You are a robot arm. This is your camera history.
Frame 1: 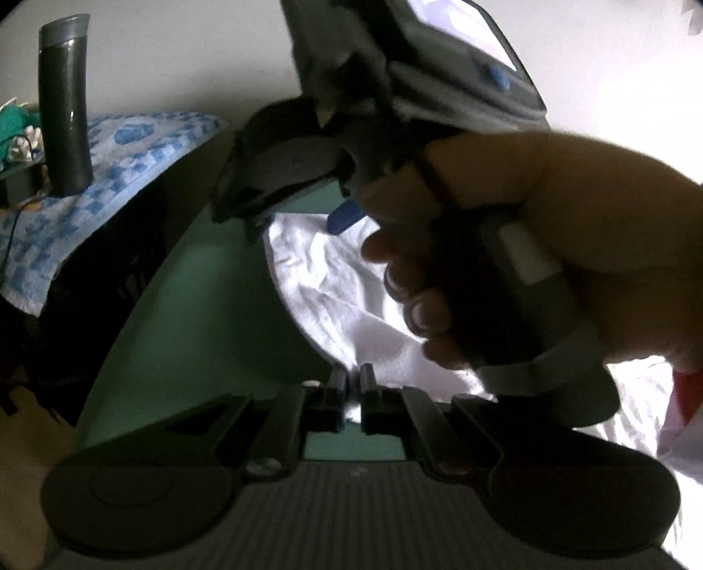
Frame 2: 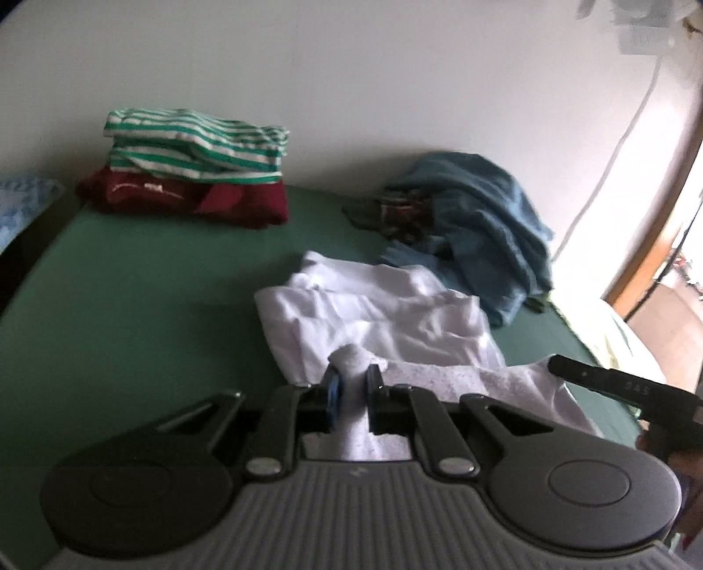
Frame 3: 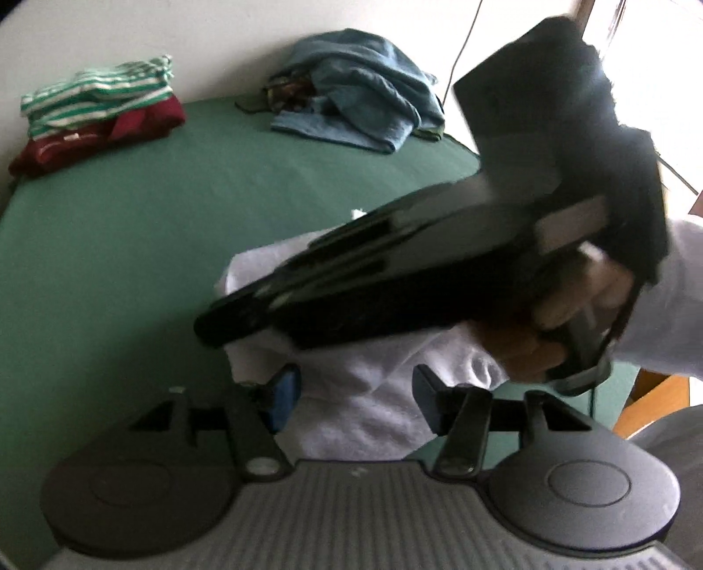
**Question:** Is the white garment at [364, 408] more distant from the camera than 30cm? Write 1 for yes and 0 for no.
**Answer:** 0

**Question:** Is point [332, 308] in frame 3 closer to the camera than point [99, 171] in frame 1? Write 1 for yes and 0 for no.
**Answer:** 1

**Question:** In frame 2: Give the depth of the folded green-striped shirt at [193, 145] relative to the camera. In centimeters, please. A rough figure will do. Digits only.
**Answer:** 33

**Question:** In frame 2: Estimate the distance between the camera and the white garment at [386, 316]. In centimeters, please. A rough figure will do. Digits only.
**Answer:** 35

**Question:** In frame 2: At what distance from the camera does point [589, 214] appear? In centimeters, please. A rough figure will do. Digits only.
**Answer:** 85

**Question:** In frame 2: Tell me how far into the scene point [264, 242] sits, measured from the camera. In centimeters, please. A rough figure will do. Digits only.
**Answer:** 40

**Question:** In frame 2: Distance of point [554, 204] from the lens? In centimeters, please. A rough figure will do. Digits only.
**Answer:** 78

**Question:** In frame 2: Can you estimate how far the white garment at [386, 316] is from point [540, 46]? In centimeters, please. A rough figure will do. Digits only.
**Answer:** 68

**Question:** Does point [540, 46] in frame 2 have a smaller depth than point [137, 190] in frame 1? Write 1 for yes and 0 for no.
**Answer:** 0

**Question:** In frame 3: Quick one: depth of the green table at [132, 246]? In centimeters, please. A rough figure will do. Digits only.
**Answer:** 24

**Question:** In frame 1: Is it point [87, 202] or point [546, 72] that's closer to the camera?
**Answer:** point [87, 202]

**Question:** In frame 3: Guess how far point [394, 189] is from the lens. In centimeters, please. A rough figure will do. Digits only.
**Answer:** 39

